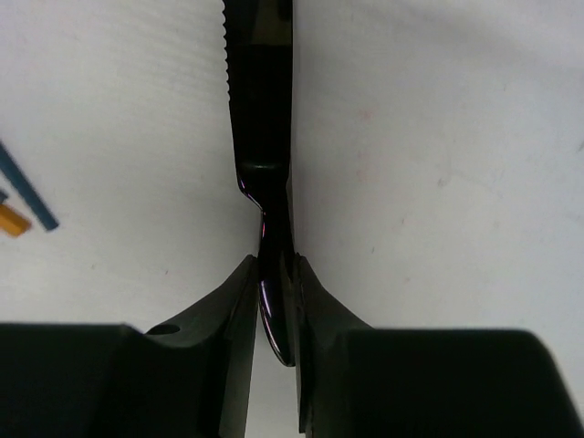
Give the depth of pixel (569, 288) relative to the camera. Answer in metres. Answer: 0.161 m
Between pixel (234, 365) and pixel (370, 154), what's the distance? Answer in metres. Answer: 0.086 m
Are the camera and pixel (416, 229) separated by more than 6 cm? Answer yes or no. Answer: yes
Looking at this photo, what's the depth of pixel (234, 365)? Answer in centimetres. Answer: 7.5 cm
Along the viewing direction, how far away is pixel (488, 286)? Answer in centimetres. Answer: 16.1 cm
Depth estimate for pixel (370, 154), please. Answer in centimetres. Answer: 12.7 cm
